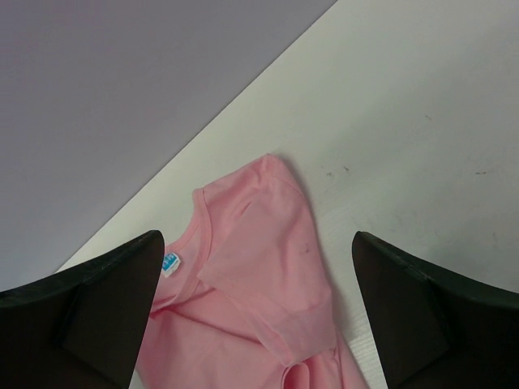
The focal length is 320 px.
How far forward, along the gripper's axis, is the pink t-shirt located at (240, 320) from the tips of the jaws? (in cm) 2.6
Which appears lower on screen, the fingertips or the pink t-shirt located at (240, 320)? the pink t-shirt located at (240, 320)
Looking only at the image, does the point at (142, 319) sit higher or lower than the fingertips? lower
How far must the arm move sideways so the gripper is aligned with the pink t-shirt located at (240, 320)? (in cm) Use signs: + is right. -1.4
